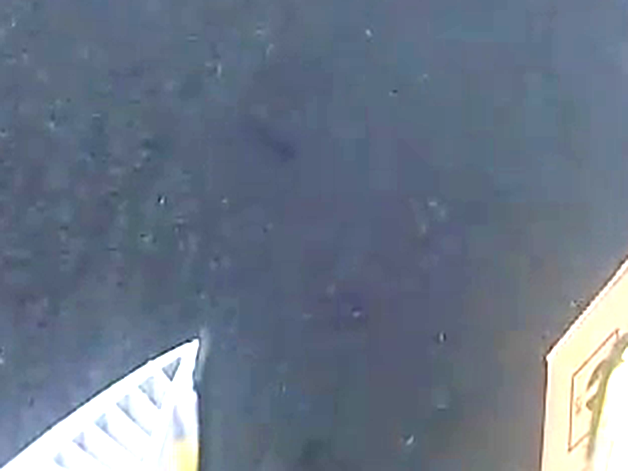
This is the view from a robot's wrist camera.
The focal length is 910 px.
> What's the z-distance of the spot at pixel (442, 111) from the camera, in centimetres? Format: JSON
{"result_cm": 31.3}
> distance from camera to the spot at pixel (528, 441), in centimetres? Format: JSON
{"result_cm": 23.5}
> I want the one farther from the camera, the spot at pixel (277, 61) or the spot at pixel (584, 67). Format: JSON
{"result": "spot at pixel (584, 67)"}
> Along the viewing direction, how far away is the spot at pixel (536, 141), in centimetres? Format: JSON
{"result_cm": 31.7}
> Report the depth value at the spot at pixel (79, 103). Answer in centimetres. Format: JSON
{"result_cm": 26.6}
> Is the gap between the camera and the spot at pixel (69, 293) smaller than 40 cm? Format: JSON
{"result": true}
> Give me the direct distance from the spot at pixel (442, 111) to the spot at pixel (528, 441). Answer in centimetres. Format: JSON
{"result_cm": 12.4}
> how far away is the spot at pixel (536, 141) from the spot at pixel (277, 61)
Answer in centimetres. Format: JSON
{"result_cm": 9.4}
